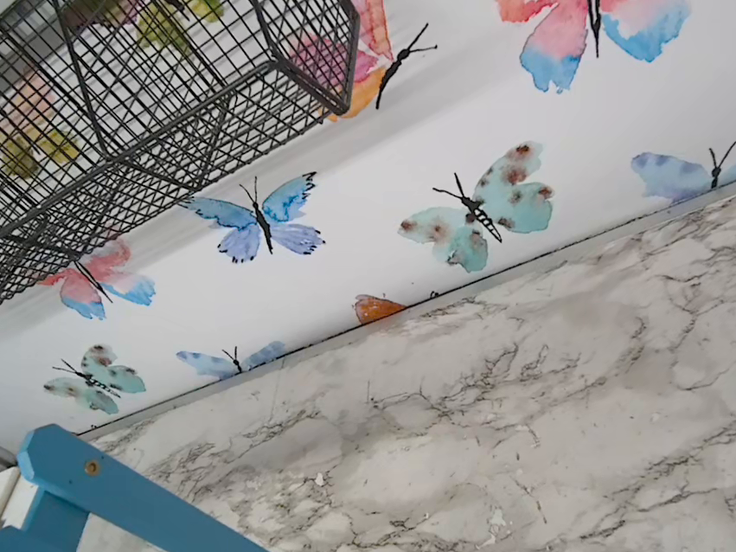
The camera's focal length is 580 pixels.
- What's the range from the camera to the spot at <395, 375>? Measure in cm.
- Maybe 55.2 cm.
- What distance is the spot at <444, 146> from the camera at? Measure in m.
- 0.502 m.
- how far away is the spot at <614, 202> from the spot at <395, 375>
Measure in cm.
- approx 25.0 cm
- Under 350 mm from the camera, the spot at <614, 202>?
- No
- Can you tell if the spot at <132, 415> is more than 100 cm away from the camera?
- No
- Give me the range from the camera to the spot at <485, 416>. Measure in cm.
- It's roughly 46.9 cm from the lens.
